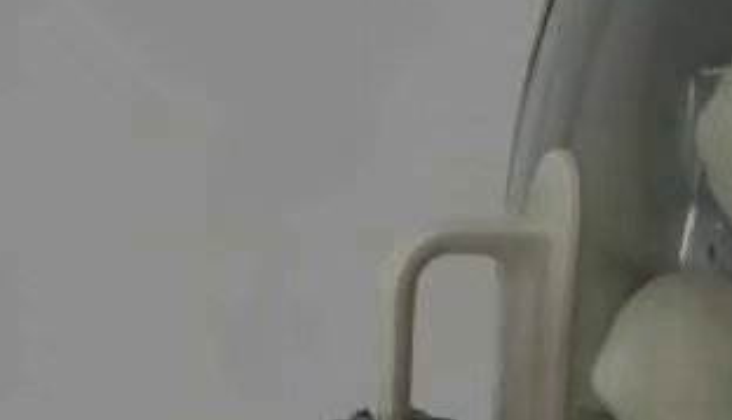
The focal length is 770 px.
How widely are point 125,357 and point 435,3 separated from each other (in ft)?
0.974

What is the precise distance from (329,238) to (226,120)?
98 mm

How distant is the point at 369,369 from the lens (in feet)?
1.634

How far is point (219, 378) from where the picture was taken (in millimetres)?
491

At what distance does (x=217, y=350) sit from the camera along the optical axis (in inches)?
19.30

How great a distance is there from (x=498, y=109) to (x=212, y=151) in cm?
18.3

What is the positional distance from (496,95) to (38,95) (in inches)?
11.21

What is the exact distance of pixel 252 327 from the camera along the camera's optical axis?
491 millimetres

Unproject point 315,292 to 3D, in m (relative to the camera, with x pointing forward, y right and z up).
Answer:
(0.492, -0.032, -0.053)

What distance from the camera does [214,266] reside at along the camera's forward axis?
0.487 m

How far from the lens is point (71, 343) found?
0.484 meters

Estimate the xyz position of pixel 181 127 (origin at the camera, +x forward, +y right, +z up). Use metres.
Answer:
(0.482, -0.115, 0.051)

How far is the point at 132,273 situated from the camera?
0.484m

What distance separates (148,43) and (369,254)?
18.9cm

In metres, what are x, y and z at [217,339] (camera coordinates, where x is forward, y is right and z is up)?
(0.490, -0.095, -0.082)

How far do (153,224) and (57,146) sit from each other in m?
0.075

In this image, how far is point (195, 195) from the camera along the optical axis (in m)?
0.484

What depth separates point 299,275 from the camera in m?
0.491
